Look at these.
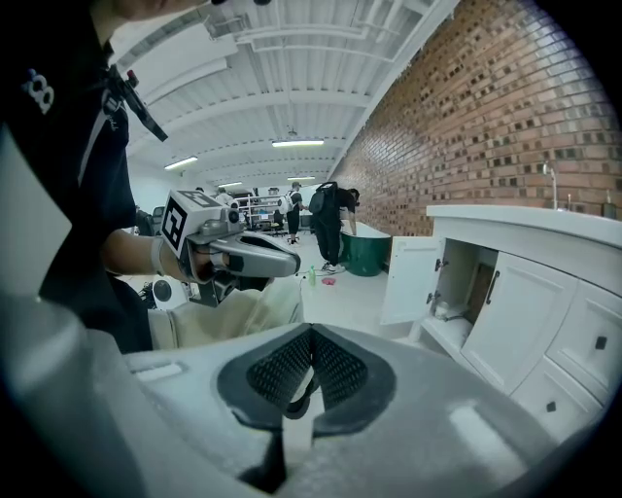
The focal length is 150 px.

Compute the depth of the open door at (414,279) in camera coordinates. 2.0 ft
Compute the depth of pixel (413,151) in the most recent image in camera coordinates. 3.8 ft
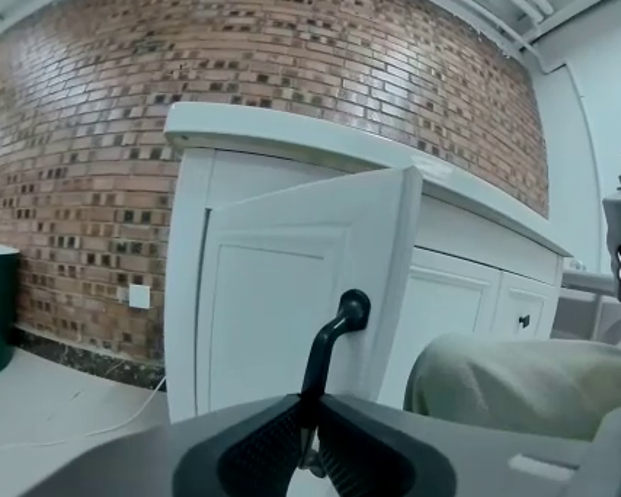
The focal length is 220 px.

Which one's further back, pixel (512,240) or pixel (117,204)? pixel (117,204)
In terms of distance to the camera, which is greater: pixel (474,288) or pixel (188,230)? pixel (474,288)
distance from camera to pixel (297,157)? 1.1 ft
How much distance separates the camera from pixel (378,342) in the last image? 0.3 ft
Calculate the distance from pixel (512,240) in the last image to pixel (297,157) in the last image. 1.6 ft
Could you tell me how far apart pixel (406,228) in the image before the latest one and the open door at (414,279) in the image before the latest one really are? 3.6 ft
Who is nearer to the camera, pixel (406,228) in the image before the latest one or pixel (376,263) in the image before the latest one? pixel (406,228) in the image before the latest one
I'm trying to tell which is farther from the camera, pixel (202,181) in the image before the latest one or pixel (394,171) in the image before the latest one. pixel (202,181) in the image before the latest one
